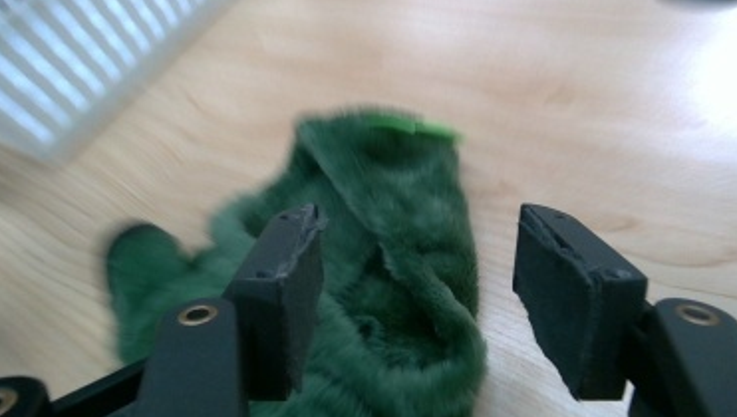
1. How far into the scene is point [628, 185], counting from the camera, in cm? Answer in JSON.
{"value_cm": 17}
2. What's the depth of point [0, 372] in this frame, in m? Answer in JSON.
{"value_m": 0.20}
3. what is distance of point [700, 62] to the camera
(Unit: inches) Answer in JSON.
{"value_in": 7}
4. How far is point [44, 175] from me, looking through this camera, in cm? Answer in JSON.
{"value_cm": 27}
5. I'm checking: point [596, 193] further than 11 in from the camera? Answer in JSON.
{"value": false}
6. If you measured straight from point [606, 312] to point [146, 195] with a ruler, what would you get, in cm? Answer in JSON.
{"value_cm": 23}
